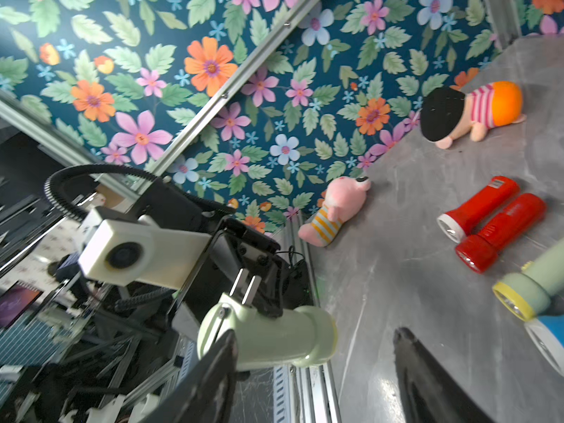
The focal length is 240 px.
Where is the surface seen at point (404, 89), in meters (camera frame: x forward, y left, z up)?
(0.607, -0.338, 0.313)

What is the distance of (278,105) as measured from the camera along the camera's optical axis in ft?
2.04

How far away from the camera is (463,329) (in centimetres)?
29.0

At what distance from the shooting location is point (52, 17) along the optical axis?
1.755 feet

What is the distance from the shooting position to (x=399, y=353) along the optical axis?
0.277ft

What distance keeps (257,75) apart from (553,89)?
60.3 centimetres

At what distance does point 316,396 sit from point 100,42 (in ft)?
2.55

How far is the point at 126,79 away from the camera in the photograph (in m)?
0.58

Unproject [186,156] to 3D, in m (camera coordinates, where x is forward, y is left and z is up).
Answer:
(0.677, 0.253, 0.141)

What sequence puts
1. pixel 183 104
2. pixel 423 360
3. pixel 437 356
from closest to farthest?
1. pixel 423 360
2. pixel 437 356
3. pixel 183 104

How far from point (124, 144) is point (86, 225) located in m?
0.55

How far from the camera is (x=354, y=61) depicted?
57.5cm

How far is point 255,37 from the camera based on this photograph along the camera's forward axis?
54.0 centimetres

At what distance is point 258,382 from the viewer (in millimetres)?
498

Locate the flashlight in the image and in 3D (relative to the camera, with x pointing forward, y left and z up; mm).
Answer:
[275, 338], at (164, 3, -81)

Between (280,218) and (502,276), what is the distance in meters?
0.59

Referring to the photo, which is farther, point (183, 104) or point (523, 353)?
point (183, 104)

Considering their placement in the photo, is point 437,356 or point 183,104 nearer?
point 437,356
